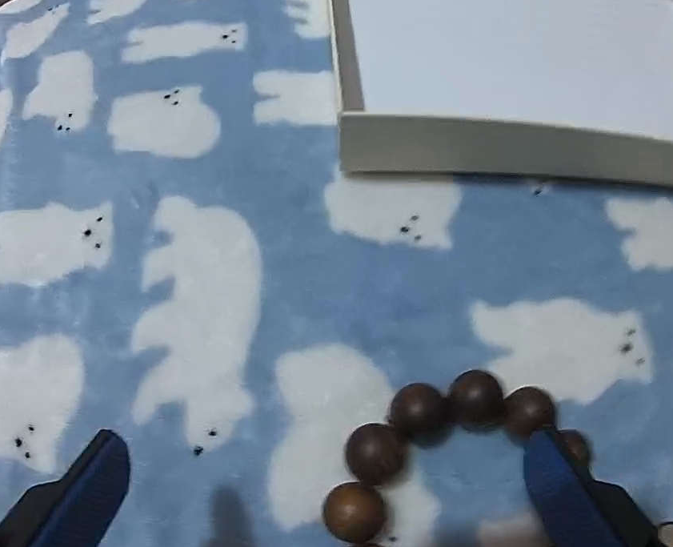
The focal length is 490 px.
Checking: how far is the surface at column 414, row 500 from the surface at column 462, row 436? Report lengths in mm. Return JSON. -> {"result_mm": 27}
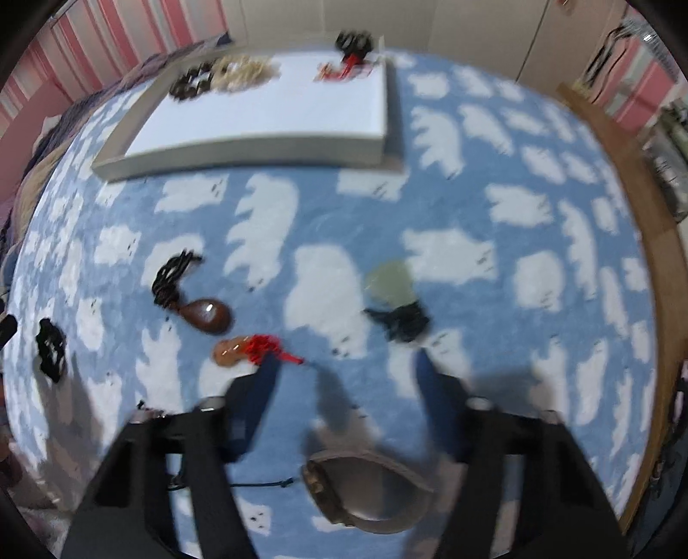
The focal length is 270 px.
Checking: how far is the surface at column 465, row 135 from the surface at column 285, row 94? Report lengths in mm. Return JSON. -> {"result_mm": 199}
